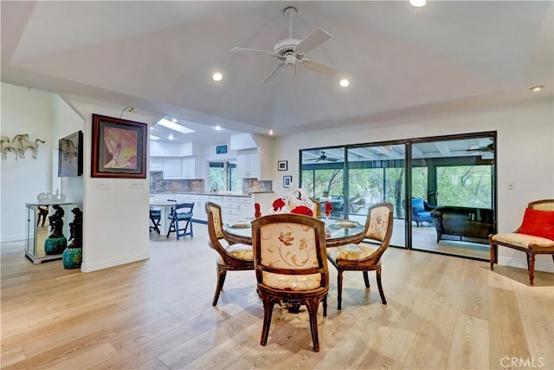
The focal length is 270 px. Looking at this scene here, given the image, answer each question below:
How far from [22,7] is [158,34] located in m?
1.11

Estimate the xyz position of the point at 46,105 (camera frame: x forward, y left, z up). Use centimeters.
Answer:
(556, 481, 166)

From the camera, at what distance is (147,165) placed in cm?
427

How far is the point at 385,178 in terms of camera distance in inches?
206

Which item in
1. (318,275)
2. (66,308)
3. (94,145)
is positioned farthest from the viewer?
(94,145)

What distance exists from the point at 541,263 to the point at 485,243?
0.76 metres

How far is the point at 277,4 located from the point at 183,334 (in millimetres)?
3146

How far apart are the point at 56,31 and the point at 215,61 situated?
1577 mm

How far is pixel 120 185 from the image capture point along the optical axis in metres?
3.93

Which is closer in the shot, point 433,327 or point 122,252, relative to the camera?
point 433,327

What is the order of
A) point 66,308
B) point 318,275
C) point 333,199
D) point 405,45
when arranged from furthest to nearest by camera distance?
point 333,199 > point 405,45 > point 66,308 > point 318,275

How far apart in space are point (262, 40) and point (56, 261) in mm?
4366

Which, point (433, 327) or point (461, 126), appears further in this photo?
point (461, 126)

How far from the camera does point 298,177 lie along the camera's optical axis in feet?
20.7

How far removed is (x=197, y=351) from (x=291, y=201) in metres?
1.43

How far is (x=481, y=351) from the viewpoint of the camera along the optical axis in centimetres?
189

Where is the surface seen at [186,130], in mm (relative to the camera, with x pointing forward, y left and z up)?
(7266, 2463, 1485)

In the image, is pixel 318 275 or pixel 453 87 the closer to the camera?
pixel 318 275

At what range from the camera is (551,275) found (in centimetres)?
346

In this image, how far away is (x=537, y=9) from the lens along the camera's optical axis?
2115 millimetres

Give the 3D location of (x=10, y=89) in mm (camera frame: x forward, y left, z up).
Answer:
(5160, 5147, 1841)

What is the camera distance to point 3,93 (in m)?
5.09

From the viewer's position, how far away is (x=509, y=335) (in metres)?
2.08
